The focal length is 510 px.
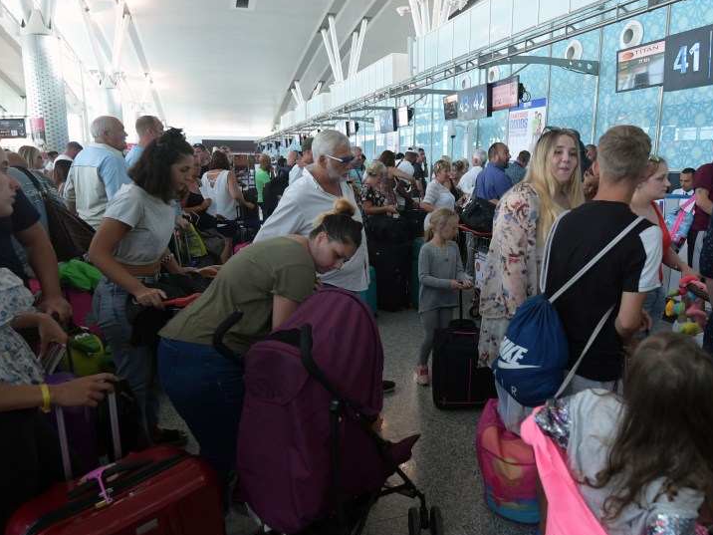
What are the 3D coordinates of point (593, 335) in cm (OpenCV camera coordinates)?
(90, 26, 187)

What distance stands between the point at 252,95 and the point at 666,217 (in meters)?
39.5

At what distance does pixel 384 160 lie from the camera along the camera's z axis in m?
7.55

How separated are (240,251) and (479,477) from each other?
1740 millimetres

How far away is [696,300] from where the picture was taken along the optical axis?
2735 millimetres

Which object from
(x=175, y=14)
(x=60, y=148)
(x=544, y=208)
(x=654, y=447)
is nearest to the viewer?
(x=654, y=447)

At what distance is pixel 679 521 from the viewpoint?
3.61 ft

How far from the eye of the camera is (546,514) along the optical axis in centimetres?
177

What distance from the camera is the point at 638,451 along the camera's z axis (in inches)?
45.1

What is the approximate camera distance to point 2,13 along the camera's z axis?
67.3ft

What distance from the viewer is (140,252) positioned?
2.50m

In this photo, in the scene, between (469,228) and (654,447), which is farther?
(469,228)

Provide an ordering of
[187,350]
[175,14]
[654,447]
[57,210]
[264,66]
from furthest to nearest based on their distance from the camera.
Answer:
[264,66] > [175,14] > [57,210] > [187,350] > [654,447]

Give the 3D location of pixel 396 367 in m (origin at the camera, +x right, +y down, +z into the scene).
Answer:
(0.34, 0.83, 4.21)

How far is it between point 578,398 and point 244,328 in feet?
4.09

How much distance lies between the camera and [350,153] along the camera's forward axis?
3.00m

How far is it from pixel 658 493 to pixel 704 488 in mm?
110

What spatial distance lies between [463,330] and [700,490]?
2383 millimetres

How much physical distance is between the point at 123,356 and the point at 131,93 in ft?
141

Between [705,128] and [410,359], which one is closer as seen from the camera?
[410,359]

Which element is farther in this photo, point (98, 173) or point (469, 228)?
point (469, 228)

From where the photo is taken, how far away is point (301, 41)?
25.5 metres

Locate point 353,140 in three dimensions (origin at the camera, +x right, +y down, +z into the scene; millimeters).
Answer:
(-108, -5539, 22547)
